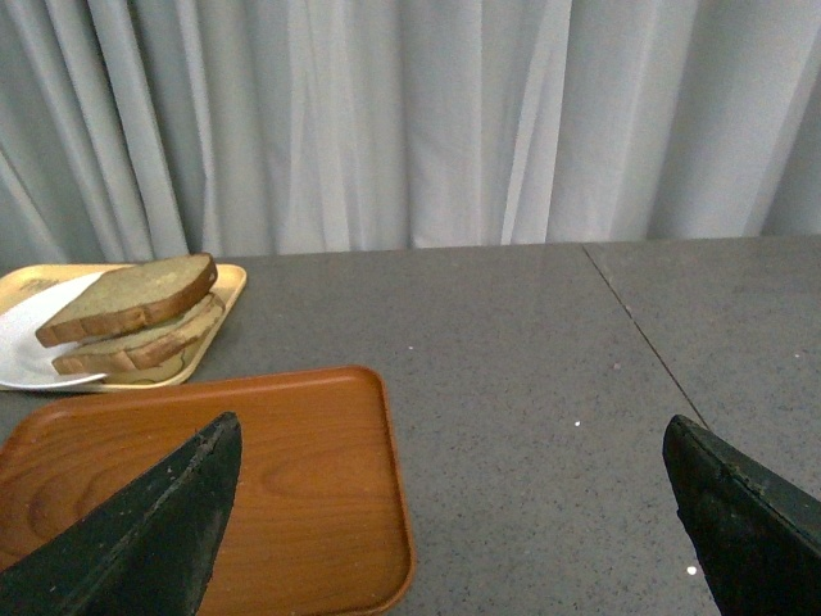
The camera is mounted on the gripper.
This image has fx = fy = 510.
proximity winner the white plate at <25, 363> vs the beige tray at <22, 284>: the white plate
